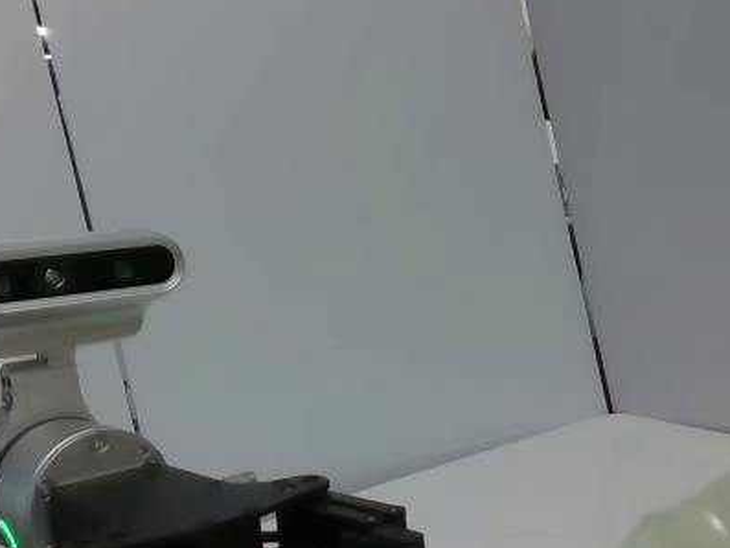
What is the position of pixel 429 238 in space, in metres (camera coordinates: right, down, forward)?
(0.055, -0.031, 0.953)

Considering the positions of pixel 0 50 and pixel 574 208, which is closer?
pixel 0 50

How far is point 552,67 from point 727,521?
1.671ft

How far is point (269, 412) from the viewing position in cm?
90.7

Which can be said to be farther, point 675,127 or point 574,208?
point 574,208

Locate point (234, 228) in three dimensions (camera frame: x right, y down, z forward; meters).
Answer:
(-0.106, -0.037, 0.898)

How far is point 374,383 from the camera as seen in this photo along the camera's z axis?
0.936 meters

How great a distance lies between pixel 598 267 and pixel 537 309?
0.064m

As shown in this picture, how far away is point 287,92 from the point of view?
0.912 metres

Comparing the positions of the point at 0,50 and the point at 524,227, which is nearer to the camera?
the point at 0,50

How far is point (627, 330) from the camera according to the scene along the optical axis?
95.3cm

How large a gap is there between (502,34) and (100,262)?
64.0 centimetres

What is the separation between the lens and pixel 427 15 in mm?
954

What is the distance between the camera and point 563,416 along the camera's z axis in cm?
98.9

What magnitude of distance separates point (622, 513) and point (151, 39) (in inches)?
19.68

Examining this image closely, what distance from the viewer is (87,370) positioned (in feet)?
2.827

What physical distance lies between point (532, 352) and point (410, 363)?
0.114m

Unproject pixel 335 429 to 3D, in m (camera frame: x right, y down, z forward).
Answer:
(-0.024, 0.129, 0.925)

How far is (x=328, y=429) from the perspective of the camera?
0.923 m

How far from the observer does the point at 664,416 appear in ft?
3.054

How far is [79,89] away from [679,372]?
523 mm
